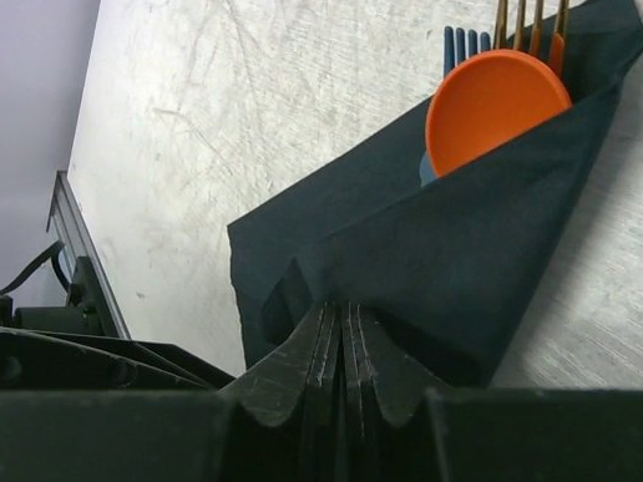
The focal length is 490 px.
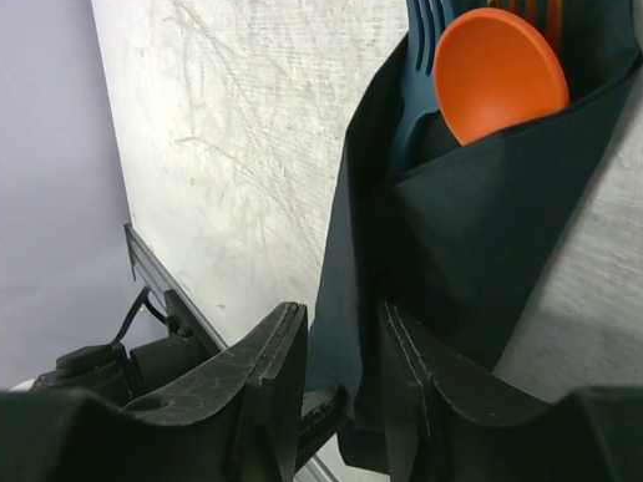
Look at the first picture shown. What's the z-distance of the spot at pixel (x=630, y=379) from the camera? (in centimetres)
11.1
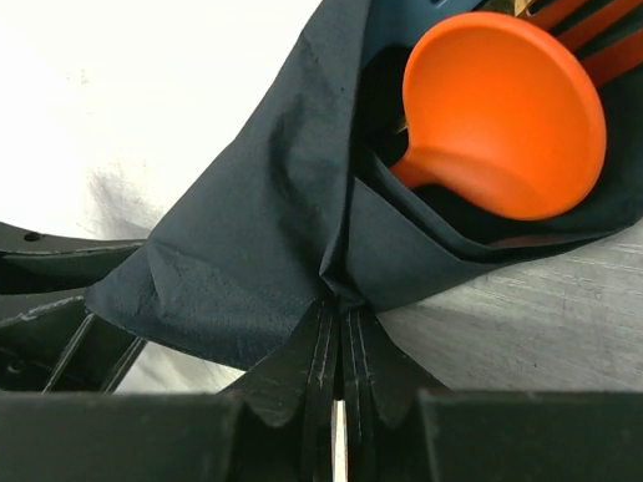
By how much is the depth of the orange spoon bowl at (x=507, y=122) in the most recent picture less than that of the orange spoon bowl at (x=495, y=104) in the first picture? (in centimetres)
4.2
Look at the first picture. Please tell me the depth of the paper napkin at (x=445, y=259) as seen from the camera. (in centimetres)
13.0
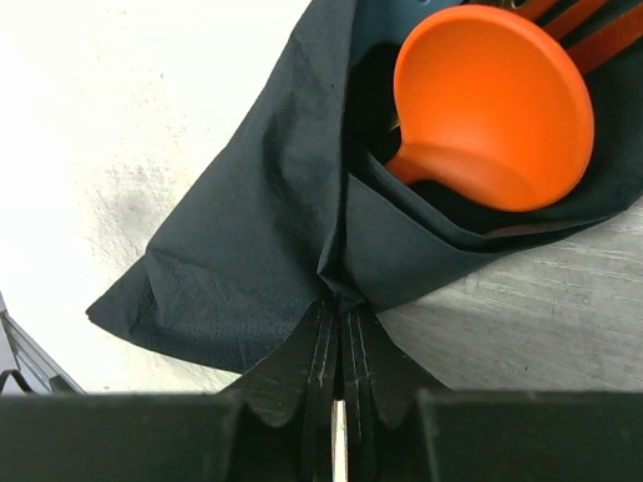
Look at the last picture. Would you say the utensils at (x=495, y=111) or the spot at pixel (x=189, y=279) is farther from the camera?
spot at pixel (x=189, y=279)
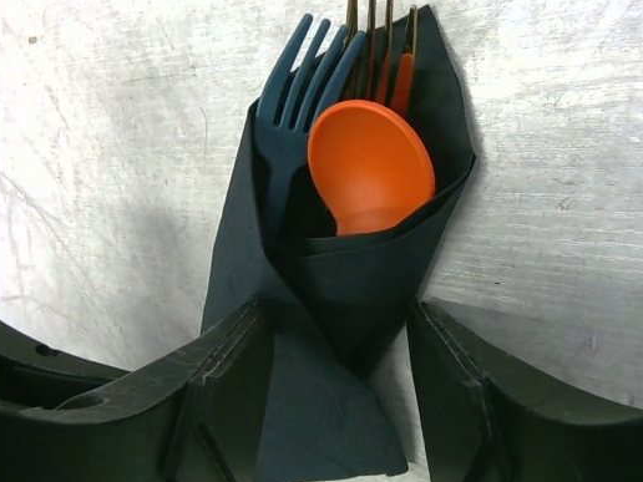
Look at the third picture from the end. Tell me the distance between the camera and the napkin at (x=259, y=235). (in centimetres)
14.1
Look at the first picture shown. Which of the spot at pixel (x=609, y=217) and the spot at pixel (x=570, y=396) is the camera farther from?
spot at pixel (x=609, y=217)
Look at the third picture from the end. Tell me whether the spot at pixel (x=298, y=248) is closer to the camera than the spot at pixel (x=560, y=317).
no
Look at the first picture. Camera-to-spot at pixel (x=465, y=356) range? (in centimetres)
12.9
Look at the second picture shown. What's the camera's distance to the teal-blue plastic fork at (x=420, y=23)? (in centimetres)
14.1
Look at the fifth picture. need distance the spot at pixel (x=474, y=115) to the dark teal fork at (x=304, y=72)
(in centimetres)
4.8
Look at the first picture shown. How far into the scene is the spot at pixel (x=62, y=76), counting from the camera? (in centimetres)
60.0
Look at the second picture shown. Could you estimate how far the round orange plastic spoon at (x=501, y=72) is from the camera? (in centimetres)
11.7
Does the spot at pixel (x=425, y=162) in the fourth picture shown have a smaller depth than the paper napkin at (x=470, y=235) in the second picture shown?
yes
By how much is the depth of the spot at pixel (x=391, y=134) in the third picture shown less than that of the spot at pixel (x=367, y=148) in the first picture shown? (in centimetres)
7.3
